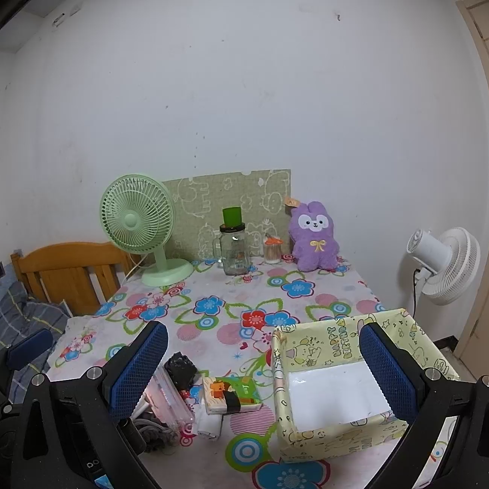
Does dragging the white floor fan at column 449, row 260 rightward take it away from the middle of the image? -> yes
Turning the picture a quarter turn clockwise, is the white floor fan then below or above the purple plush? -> below
